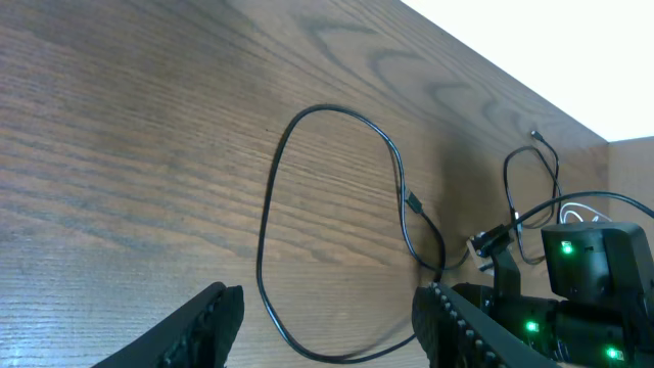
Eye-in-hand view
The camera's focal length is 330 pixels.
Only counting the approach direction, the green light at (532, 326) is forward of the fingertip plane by 5.8 in.
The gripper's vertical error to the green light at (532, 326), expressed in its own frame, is 7.2 in down.
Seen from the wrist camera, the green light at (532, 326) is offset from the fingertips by 7.5 in to the right.
